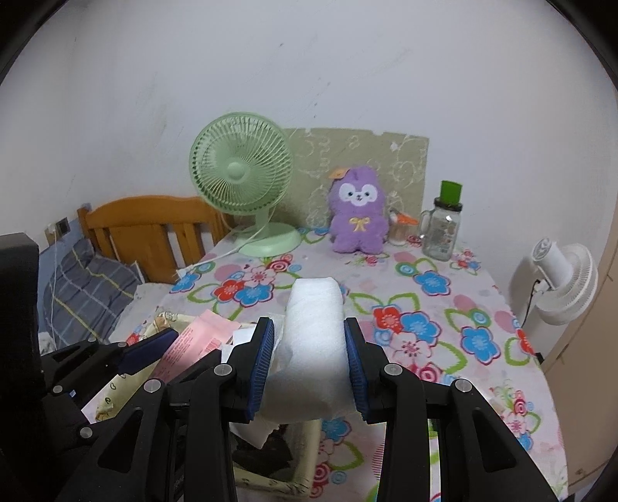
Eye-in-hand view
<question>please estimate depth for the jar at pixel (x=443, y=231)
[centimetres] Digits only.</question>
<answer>48.2</answer>
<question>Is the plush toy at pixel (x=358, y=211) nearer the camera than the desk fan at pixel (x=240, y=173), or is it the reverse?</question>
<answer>desk fan</answer>
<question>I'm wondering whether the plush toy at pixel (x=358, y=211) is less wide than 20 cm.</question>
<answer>yes</answer>
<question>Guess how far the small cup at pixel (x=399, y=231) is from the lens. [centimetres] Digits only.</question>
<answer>56.6</answer>
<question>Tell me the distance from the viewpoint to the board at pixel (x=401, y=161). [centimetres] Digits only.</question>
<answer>55.1</answer>
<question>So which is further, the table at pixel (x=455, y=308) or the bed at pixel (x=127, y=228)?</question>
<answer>bed</answer>
